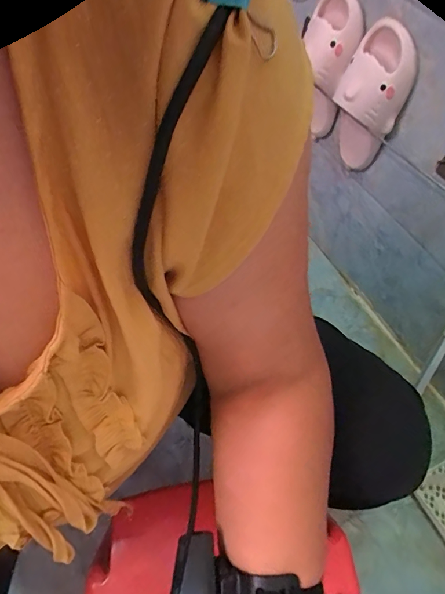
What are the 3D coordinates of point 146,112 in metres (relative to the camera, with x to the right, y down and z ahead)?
(-0.026, -0.063, 0.128)

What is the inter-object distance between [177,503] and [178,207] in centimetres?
44.3

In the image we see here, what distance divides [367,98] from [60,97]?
0.675 metres

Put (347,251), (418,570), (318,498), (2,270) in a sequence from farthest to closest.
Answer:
(347,251) > (418,570) > (318,498) > (2,270)

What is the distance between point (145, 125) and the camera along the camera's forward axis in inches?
5.11

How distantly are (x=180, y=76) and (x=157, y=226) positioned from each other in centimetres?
5.4

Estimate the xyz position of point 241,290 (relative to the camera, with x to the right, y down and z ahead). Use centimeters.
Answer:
(1.1, -0.4, 21.2)

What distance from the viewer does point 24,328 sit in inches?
7.01

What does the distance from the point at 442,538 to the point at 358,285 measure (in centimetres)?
52.4

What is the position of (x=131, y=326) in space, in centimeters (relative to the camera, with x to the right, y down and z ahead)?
(-4.3, 1.4, 17.9)

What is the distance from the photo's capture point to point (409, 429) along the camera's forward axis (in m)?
0.352

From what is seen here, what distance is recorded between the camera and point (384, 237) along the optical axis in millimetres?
780

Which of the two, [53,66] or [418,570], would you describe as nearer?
[53,66]

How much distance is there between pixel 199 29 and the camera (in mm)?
122

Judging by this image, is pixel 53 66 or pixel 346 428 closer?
pixel 53 66

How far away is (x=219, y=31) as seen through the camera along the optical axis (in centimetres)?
12.3

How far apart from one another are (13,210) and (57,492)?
0.503 feet

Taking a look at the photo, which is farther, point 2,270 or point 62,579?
point 62,579

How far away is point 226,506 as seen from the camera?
273 mm

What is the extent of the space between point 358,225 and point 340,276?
16.4cm

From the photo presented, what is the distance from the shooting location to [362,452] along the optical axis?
1.205ft

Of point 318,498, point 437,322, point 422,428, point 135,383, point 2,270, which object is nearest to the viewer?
point 2,270

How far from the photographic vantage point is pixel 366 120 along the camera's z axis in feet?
2.237
